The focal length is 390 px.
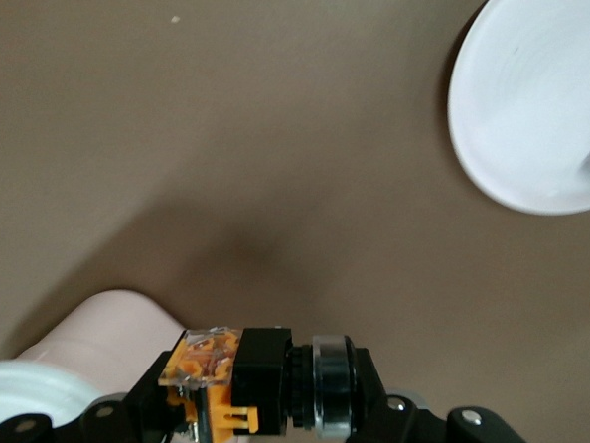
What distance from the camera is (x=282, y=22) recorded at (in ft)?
0.909

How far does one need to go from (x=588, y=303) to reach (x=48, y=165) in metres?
0.492

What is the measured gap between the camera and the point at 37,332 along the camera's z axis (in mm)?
376

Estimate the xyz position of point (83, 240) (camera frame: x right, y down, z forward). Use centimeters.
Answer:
(-19.0, 1.7, 34.1)

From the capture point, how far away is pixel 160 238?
33.8 cm

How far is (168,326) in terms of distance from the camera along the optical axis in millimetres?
342

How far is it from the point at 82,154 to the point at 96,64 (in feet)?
0.241

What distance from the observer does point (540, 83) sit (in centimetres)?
28.2

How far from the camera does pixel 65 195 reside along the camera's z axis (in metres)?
0.326

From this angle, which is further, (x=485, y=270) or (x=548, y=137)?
(x=485, y=270)

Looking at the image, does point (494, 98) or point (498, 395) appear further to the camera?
point (498, 395)

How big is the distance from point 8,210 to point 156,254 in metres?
0.135

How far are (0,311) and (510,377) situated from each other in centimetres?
50.8

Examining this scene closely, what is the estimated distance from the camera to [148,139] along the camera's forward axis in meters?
0.308

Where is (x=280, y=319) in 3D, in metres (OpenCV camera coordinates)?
(-0.014, 0.093, 0.365)

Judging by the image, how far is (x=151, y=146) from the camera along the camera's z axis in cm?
31.0

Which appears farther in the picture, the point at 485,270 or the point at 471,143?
the point at 485,270

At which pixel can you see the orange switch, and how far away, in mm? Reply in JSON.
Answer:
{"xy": [252, 385], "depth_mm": 122}
